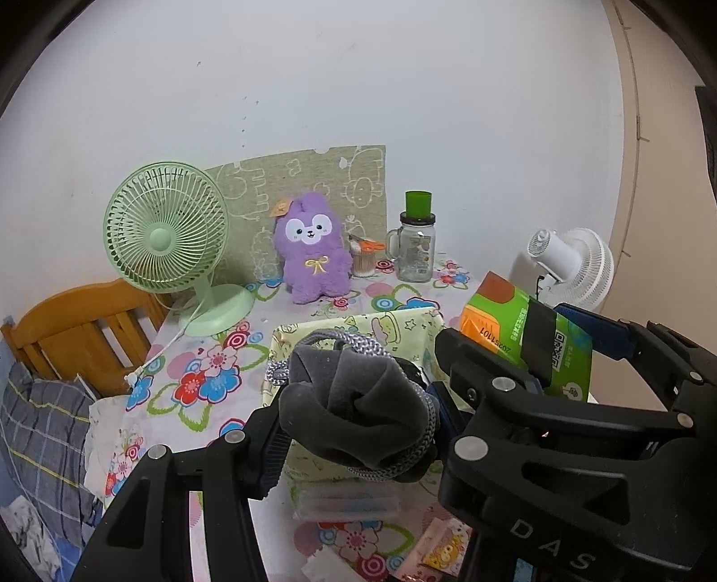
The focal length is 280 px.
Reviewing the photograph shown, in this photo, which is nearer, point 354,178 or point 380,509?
point 380,509

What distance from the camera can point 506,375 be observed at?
0.240 feet

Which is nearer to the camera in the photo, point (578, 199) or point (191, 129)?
point (191, 129)

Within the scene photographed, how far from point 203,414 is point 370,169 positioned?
0.558m

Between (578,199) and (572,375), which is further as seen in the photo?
(578,199)

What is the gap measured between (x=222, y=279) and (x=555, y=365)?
655mm

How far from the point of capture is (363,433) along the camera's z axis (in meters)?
0.067

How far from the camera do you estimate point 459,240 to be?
0.708 m

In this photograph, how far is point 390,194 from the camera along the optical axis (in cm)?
60.7

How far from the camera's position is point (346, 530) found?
0.185 meters

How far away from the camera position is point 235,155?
18.94 inches

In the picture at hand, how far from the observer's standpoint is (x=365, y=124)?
0.516 meters

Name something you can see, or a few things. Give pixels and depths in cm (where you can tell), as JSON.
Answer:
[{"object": "clear case", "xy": [345, 502]}, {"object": "green lid", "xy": [418, 205], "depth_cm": 50.0}, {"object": "white fan", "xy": [579, 264], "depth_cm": 59.1}, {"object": "tissue pack", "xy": [519, 340], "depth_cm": 10.1}, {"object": "grey soft pouch", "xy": [354, 417], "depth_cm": 7.3}, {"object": "wooden headboard", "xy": [80, 327]}]

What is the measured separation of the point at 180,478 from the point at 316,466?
0.177 meters

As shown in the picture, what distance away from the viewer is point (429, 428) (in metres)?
0.074

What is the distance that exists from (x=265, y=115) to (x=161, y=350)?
504mm

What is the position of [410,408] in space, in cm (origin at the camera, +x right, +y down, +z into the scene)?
(1.4, 3.3, 7.1)

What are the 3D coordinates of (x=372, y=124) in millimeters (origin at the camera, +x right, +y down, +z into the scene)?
(28, -360, 518)
